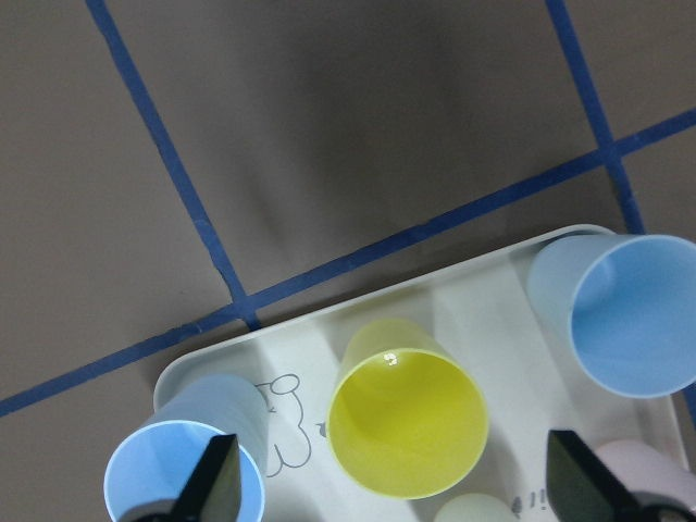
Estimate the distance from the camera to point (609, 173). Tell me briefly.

Estimated at 30.0 cm.

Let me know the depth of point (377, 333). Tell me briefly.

Close to 27.3 cm.

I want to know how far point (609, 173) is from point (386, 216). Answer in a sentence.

My estimate is 13.5 cm.

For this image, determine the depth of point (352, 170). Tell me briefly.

About 29.7 cm from the camera.

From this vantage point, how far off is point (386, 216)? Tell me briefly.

Looks like 30.2 cm.

